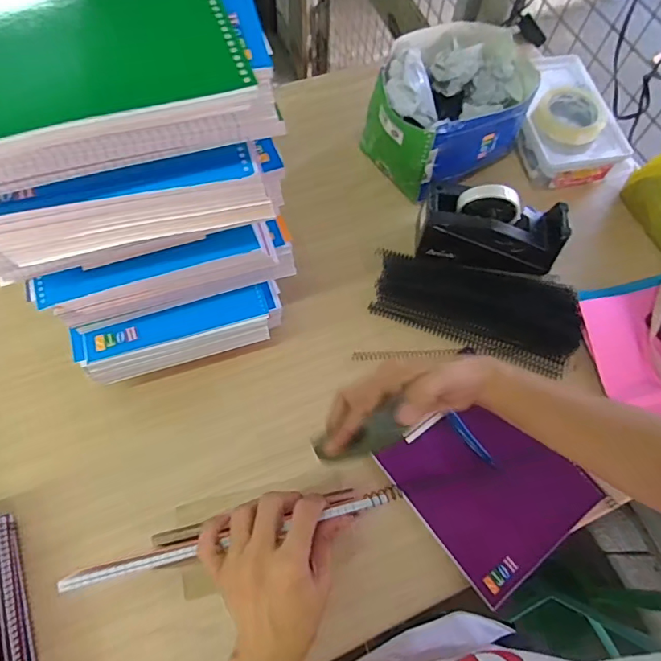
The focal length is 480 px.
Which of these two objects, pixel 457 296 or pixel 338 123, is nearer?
pixel 457 296

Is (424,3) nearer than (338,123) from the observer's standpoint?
No

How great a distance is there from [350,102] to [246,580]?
2.404 feet

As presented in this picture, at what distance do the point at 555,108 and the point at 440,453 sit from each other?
660mm

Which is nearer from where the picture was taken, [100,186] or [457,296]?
[100,186]

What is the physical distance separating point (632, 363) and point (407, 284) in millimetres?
343

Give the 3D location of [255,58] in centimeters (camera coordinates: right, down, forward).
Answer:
(-4.7, -16.9, 30.0)

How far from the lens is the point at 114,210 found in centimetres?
36.7

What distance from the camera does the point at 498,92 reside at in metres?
0.762

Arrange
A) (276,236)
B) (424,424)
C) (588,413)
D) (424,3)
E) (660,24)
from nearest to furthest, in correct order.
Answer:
(588,413)
(276,236)
(424,424)
(660,24)
(424,3)

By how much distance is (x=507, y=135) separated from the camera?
75.4cm

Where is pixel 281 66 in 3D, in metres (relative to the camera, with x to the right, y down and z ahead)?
(-0.258, -1.406, 2.572)

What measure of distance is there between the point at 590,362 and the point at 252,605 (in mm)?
552

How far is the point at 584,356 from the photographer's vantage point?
2.179 feet

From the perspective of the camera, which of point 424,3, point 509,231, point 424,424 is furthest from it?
point 424,3

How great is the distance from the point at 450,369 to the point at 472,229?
1.206 feet

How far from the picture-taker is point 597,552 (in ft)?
4.422

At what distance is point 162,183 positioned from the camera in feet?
1.139

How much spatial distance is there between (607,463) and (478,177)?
64.7 centimetres

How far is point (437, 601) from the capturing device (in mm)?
537

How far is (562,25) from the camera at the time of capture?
94.8 cm

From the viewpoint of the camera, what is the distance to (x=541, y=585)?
4.324 ft

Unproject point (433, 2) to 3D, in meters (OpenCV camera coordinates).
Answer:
(0.260, -0.822, 1.210)
